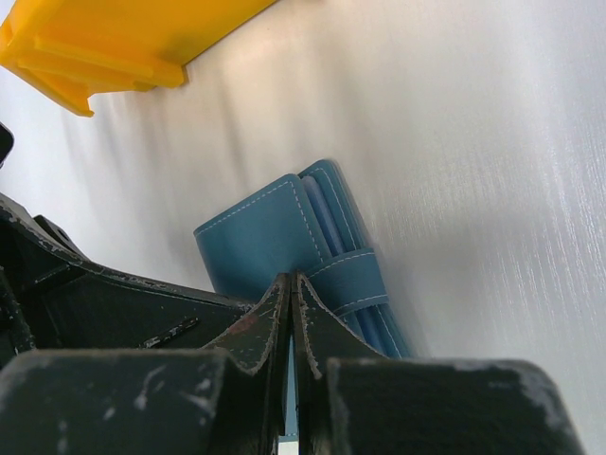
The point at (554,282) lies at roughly 4.5 in from the camera.
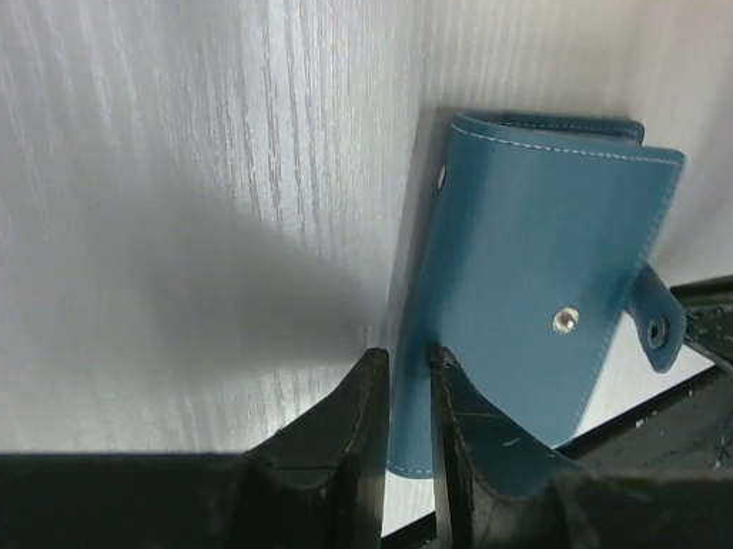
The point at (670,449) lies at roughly 11.9 in from the camera.
